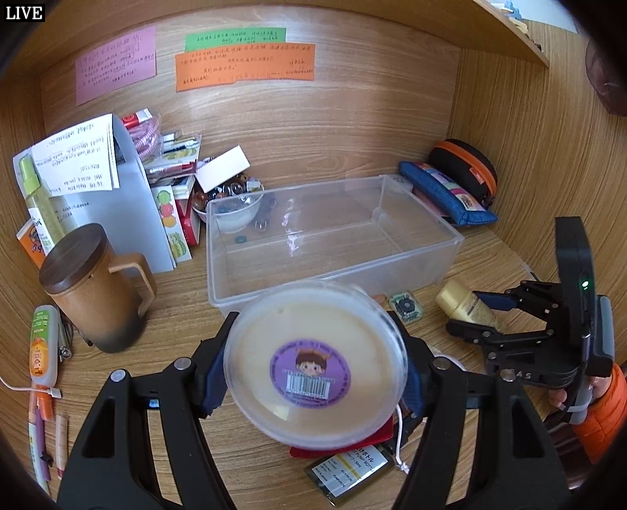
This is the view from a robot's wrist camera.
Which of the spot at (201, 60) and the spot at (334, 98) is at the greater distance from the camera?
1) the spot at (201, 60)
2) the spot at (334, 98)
2
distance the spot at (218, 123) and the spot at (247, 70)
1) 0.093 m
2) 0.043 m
1
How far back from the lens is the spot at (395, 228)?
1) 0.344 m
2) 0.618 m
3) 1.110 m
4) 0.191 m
1
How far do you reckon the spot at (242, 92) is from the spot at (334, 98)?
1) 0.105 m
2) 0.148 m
2
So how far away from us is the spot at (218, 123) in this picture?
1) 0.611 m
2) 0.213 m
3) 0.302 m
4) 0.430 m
3
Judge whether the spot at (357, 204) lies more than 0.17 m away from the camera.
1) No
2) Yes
2
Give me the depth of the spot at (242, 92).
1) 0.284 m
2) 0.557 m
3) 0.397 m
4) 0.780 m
1
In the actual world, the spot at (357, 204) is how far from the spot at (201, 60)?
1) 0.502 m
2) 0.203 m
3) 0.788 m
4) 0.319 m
4
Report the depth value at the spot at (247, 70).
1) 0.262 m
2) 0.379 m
1
